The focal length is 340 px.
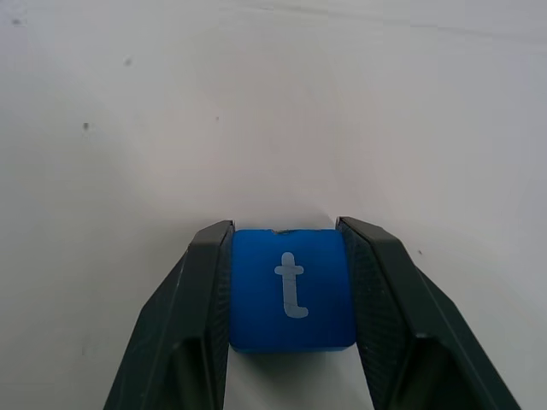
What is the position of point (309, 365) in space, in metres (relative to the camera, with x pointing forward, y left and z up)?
(0.099, -0.012, -0.047)

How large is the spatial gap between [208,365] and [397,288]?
38mm

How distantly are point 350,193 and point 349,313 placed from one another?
5.5cm

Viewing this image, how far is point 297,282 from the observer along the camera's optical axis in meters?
0.089

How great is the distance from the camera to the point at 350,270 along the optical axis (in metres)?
0.088

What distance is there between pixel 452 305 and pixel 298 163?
0.083 metres

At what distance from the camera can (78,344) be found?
98mm

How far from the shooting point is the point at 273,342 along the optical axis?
82 millimetres

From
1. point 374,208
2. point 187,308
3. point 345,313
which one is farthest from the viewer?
point 374,208

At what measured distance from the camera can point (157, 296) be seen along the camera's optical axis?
6.7 cm

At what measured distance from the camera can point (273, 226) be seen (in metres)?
0.119

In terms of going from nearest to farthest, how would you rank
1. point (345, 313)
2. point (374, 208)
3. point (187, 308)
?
point (187, 308)
point (345, 313)
point (374, 208)

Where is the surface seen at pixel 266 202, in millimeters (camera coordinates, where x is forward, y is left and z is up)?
(124, 1, 1)

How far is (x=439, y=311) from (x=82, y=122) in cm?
14.6

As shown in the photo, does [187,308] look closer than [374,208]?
Yes

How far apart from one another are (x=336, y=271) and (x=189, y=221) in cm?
5.6

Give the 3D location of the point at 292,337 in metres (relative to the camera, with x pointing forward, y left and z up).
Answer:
(0.082, -0.006, -0.033)

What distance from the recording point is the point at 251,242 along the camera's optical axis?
0.308ft

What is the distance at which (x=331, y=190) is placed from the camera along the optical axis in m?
0.129

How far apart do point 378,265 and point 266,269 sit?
31 mm

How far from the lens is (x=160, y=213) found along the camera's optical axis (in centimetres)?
12.1

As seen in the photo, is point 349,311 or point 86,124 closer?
point 349,311
